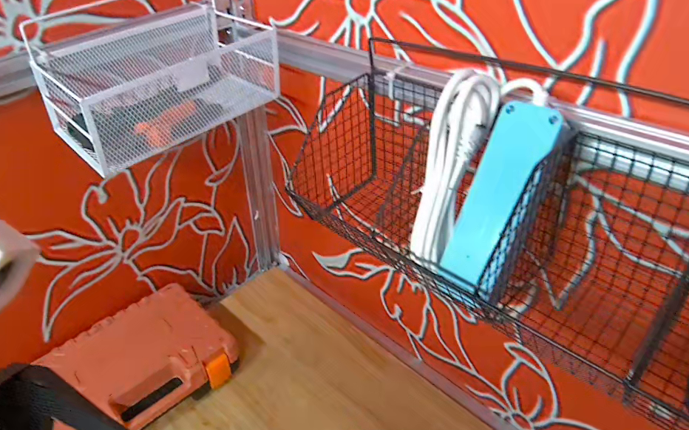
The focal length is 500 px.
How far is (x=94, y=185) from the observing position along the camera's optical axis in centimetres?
66.5

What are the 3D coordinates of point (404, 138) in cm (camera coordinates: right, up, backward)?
(6.8, 8.4, -61.5)

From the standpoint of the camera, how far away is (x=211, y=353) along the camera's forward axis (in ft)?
2.237

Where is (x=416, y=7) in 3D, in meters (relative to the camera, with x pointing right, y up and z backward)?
(0.070, 0.198, -0.535)

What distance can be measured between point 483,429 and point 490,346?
101mm

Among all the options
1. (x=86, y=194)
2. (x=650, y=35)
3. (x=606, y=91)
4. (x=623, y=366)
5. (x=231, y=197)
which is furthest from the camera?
(x=231, y=197)

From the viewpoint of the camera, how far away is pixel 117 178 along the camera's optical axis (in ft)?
2.252

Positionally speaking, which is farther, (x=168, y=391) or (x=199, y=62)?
(x=168, y=391)

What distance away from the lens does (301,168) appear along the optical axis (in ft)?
2.591

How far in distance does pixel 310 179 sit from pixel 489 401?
0.397 metres

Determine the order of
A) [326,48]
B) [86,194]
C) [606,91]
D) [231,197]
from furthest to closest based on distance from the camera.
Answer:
[231,197] → [86,194] → [326,48] → [606,91]

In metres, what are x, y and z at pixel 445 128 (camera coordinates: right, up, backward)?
(0.084, 0.069, -0.449)

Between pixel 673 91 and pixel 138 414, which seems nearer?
pixel 673 91

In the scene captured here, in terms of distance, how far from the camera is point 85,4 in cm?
55.2

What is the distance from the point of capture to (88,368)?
2.166 ft

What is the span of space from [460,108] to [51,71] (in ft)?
1.480

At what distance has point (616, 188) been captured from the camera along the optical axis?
0.464 metres

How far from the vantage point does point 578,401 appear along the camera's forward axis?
1.940 ft

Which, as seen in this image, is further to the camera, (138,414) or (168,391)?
(168,391)

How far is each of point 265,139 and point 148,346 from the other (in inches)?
14.10

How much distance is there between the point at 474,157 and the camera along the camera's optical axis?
46.1 centimetres

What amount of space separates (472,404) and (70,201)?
61.5cm

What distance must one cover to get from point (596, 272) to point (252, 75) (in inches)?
16.81
